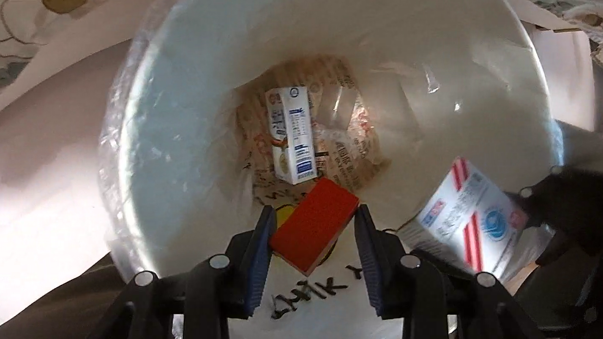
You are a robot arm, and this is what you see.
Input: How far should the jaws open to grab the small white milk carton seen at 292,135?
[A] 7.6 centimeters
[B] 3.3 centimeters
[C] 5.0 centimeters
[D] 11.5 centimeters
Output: C
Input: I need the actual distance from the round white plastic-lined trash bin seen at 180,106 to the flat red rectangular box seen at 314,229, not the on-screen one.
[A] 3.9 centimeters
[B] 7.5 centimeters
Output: B
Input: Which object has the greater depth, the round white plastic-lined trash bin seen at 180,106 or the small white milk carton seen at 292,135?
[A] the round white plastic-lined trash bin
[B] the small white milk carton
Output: B
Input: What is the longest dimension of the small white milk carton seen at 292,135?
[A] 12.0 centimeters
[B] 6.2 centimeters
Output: A
